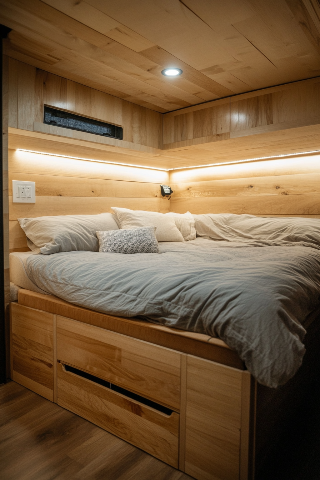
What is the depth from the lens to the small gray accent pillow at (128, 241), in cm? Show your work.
Edges: (98, 240), (156, 239)
Physical size parallel to the image plane ≈ 36.0 cm
Apparent size = √((156 - 98)² + (240 - 239)²) = 58 px
Focal length ≈ 320 px
Depth = focal length · physical size / apparent size = 320 · 36.0 / 58 = 198.6 cm
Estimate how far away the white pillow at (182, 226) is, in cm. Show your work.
Edges: (171, 212), (192, 240)
Physical size parallel to the image plane ≈ 29.2 cm
Apparent size = √((192 - 171)² + (240 - 212)²) = 35 px
Depth = focal length · physical size / apparent size = 320 · 29.2 / 35 = 267.0 cm
